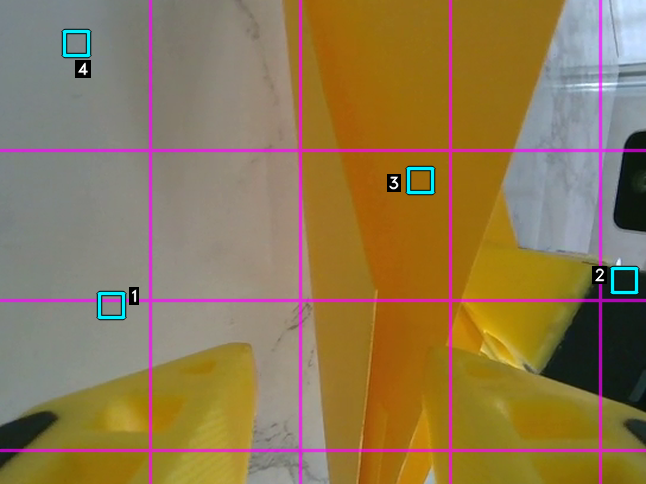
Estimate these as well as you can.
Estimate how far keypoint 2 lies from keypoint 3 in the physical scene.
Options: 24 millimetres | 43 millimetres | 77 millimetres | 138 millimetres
77 millimetres
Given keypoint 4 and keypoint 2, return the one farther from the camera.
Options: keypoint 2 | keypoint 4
keypoint 2
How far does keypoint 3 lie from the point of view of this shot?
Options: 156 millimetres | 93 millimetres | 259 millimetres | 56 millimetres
93 millimetres
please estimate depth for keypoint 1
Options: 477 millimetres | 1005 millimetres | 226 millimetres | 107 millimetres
107 millimetres
